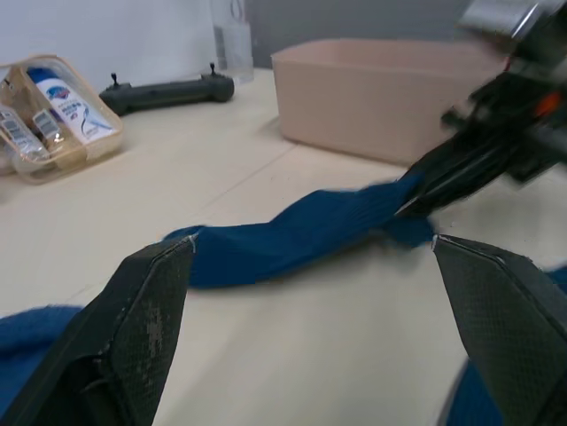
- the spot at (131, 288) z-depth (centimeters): 6.7
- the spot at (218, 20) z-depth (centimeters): 66.7
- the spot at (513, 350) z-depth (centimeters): 6.6
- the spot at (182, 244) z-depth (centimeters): 9.1
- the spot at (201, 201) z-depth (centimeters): 32.0
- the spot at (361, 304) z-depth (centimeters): 21.2
